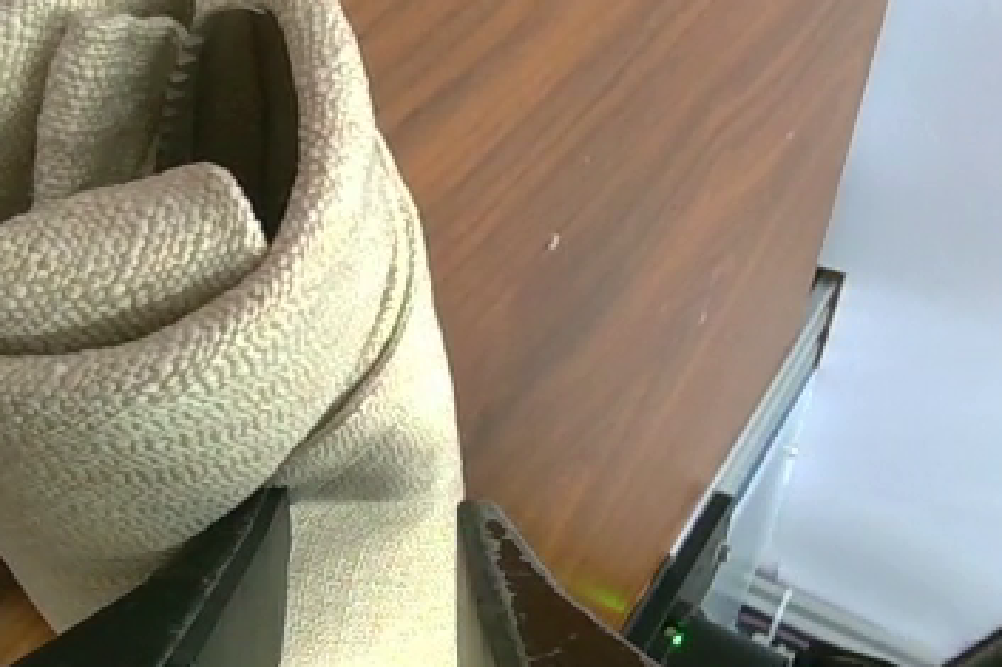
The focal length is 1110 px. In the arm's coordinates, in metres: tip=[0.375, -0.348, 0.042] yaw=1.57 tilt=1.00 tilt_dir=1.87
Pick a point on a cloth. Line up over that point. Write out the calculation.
Cloth: at (109, 344)
Going straight down, the gripper lands at: (348, 506)
Error right in the image ≈ -0.035 m
Error up in the image ≈ 0.046 m
Image right, in the arm's axes = (cos(yaw), sin(yaw)) = (cos(1.57), sin(1.57)) = (0.001, 1.000)
Image up, in the arm's axes = (-sin(yaw), cos(yaw)) = (-1.000, 0.001)
Move = error right · image right + error up · image up = -0.035 · (0.001, 1.000) + 0.046 · (-1.000, 0.001) = (-0.046, -0.035) m
Target = tip + move = (0.375, -0.348) + (-0.046, -0.035) = (0.329, -0.383) m
Length of the move = √((-0.046)² + (-0.035)²) = 0.058 m
Lined up before moving (within 0.02 m)? 0.058 ≥ 0.02, so no
